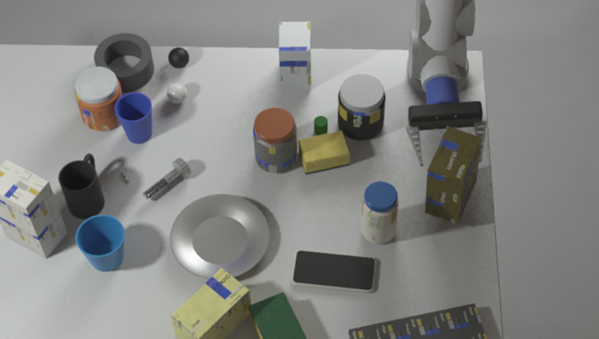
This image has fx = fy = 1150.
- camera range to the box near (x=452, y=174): 1.95 m
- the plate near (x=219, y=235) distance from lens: 2.09 m
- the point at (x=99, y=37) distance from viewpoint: 3.18 m
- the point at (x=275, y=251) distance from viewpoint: 2.07 m
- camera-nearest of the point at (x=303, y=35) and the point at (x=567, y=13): The point at (x=303, y=35)
